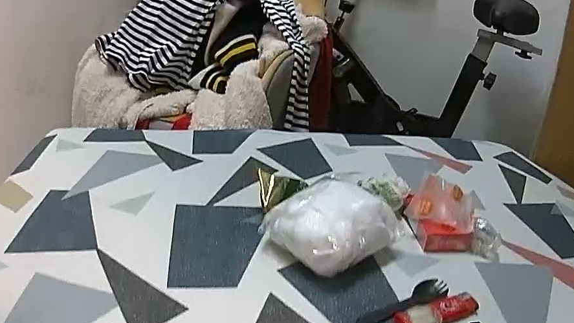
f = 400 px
| width (the white plastic bag @ column 331, row 224) (centimetres) | 10.5 |
| camera-to-red box distance (centimetres) | 41.1 |
